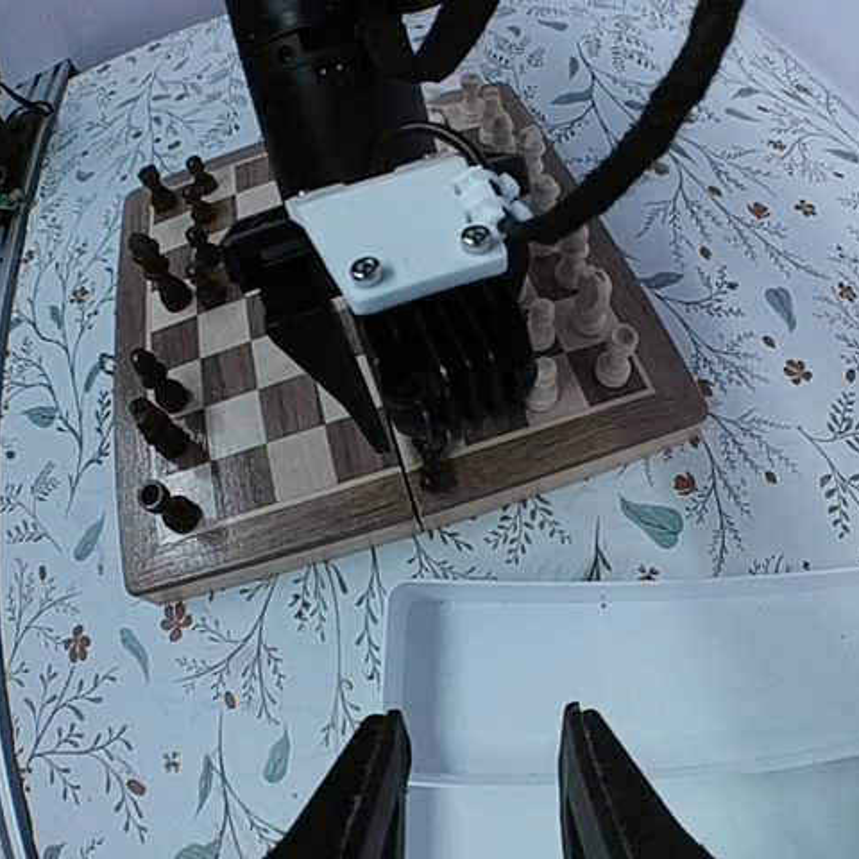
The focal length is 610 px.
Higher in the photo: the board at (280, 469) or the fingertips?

In the photo, the board at (280, 469) appears higher than the fingertips.

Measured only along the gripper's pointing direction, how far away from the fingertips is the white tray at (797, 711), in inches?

The forward distance from the fingertips along the gripper's axis to the white tray at (797, 711) is 3.5 in.

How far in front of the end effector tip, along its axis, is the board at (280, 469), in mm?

The axial distance from the jaws to the board at (280, 469) is 171 mm.

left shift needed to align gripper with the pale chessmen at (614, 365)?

no

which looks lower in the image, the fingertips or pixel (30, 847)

In the image, pixel (30, 847) appears lower than the fingertips.

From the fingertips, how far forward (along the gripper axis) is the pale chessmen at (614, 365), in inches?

The forward offset of the pale chessmen at (614, 365) from the gripper's fingertips along the gripper's pointing direction is 7.7 in.

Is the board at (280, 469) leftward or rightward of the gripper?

Relative to the end effector, the board at (280, 469) falls on the left.

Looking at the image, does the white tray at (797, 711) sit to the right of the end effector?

yes

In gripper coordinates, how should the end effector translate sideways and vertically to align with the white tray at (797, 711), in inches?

In the gripper's frame, pointing the fingers straight at the white tray at (797, 711) calls for a shift of 5.8 in right and 5.0 in down.

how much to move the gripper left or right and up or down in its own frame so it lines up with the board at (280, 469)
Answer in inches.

The alignment correction needed for the board at (280, 469) in gripper coordinates is 3.4 in left and 1.8 in down.

